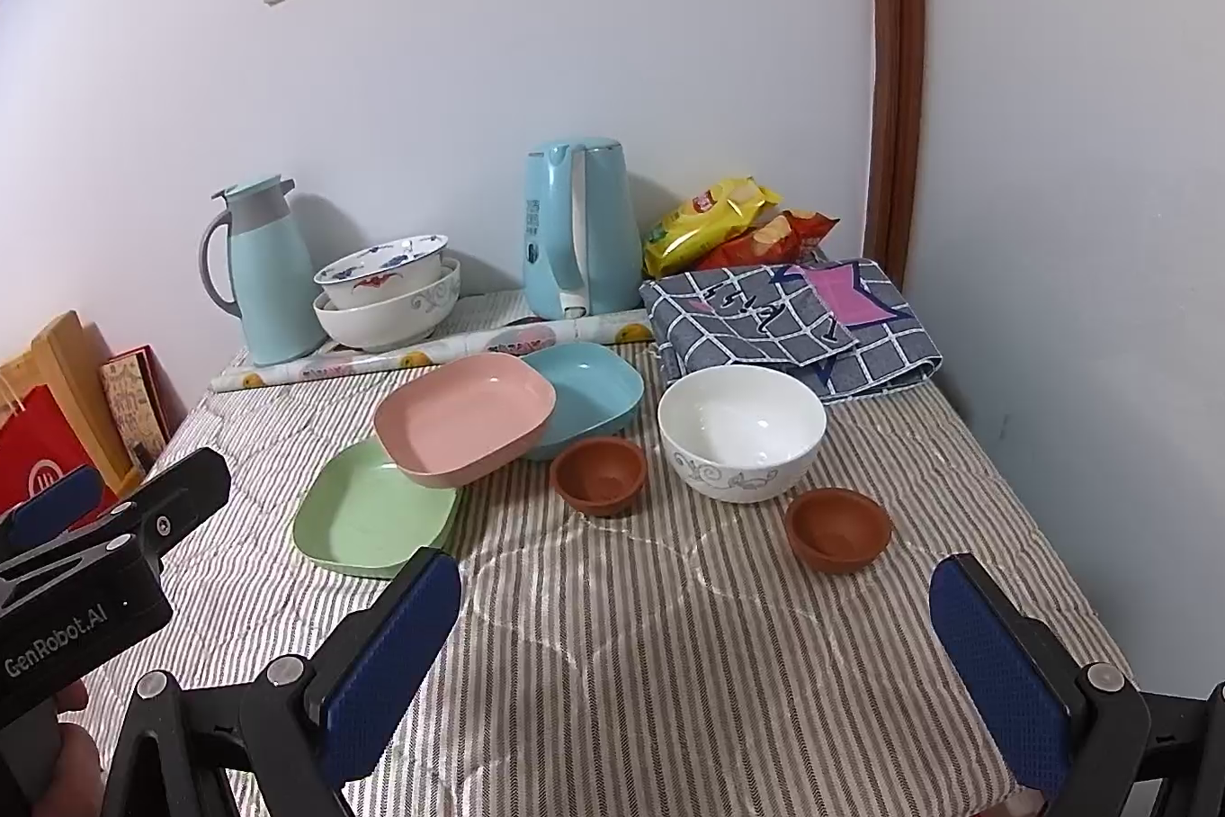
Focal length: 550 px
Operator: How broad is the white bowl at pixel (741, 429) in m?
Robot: 0.117
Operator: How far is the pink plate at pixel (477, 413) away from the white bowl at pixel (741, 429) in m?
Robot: 0.222
